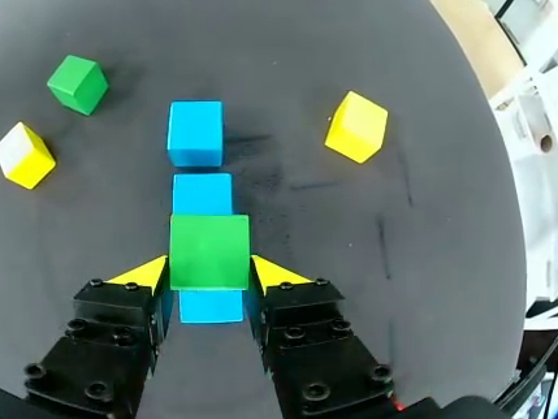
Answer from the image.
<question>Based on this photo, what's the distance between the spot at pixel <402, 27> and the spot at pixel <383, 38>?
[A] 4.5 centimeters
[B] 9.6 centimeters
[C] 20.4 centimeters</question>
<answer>[A] 4.5 centimeters</answer>
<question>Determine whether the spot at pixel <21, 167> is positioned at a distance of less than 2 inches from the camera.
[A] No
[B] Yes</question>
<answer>[A] No</answer>
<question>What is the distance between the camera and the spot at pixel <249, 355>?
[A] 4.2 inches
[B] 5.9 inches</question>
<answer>[B] 5.9 inches</answer>
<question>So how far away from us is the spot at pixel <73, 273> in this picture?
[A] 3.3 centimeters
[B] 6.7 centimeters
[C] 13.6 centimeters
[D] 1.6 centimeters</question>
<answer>[C] 13.6 centimeters</answer>
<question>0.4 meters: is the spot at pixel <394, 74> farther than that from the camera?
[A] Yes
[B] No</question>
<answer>[B] No</answer>
